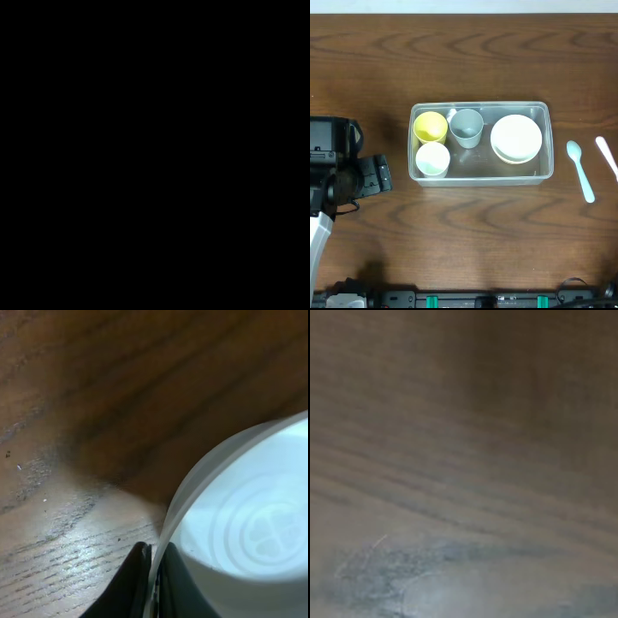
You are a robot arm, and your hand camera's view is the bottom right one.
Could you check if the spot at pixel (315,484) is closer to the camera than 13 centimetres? nope
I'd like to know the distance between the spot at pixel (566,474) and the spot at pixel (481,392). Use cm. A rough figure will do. That's roughly 5 centimetres.
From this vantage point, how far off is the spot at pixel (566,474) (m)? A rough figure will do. Roughly 0.25 metres from the viewpoint.
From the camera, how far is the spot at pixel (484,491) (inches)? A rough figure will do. I'd estimate 10 inches.
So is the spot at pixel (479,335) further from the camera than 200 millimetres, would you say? yep
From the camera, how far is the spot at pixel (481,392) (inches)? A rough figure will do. 10 inches, roughly.
